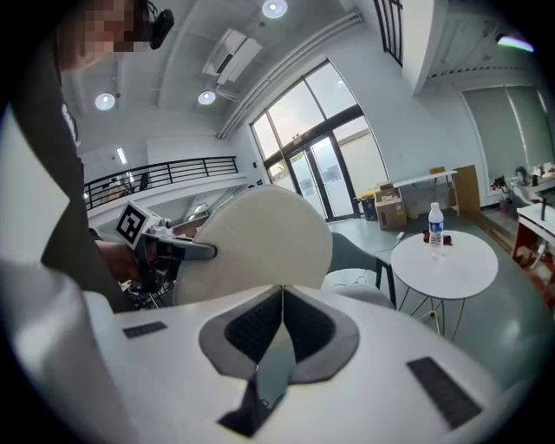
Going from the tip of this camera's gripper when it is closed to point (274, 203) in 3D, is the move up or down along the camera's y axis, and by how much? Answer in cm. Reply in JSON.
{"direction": "up", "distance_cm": 8.8}

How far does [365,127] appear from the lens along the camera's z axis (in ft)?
7.910

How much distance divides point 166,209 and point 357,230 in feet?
19.493

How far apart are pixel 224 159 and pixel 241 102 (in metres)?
2.193

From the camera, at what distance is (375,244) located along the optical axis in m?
1.793

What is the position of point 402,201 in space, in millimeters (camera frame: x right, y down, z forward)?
(2118, -343, 1785)

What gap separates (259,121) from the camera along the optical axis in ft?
13.488

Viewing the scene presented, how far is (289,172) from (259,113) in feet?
8.381

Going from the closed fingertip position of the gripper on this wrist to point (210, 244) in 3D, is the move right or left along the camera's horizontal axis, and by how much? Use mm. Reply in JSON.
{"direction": "left", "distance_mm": 123}

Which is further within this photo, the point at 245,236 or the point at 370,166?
the point at 370,166

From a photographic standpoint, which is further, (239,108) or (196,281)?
(239,108)

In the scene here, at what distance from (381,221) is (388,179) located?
109.7cm

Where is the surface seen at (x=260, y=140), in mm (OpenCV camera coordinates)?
(-773, -3002, 4342)

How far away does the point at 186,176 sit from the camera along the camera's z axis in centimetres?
360.4

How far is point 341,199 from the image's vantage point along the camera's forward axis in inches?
133.80

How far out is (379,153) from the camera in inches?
95.16

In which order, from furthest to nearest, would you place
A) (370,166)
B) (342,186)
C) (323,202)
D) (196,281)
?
(323,202) → (342,186) → (370,166) → (196,281)

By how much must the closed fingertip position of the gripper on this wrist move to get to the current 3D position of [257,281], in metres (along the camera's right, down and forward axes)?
(-0.039, 0.065, 0.133)

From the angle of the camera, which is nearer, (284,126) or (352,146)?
(352,146)

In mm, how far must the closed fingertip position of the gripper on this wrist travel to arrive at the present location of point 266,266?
145

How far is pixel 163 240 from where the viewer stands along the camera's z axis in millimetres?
173

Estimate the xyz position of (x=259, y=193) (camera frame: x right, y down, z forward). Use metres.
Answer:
(-0.043, -0.054, 0.252)

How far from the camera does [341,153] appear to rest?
2972mm

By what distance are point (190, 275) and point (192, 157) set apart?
202.98 inches

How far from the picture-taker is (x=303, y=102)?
3020 mm

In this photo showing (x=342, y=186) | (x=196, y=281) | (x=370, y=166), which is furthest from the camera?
(x=342, y=186)

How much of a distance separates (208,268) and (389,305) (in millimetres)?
775
